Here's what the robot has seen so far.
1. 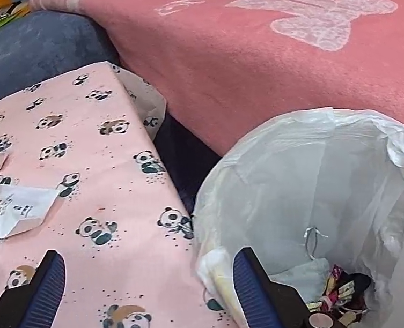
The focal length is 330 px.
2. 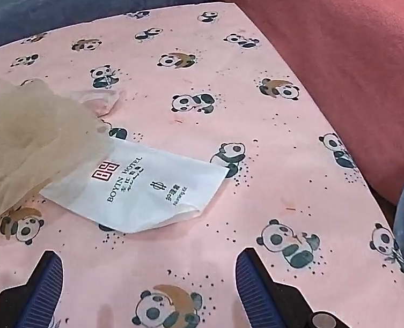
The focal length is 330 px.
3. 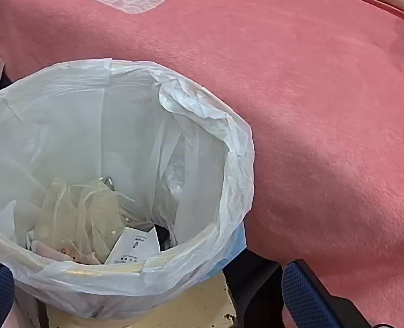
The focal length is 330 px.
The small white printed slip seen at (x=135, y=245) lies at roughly 385 mm from the camera.
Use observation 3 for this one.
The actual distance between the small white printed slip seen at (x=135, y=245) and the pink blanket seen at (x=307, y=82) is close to 278 mm.
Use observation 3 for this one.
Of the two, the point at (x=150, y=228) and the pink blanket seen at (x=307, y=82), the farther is the point at (x=150, y=228).
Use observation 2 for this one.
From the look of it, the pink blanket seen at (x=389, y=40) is 330 mm from the camera.
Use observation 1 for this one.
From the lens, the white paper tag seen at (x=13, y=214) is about 274 mm away.
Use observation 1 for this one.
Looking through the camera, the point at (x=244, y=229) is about 357 mm away.
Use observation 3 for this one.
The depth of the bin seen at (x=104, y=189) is 415 mm.
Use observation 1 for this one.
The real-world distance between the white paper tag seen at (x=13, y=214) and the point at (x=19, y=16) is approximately 981 mm.
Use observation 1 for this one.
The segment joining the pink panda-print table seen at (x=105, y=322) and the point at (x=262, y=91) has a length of 336 mm.
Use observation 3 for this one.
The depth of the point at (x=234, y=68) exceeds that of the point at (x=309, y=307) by 258 mm.
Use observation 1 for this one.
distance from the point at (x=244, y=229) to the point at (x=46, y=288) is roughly 283 mm
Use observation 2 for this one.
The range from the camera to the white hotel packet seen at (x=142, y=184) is 199 mm.
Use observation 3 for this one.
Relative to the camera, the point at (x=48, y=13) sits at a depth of 415 mm.
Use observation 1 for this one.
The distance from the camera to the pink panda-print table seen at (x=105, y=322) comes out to 211 mm.
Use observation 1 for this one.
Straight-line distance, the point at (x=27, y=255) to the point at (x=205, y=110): 381 mm.
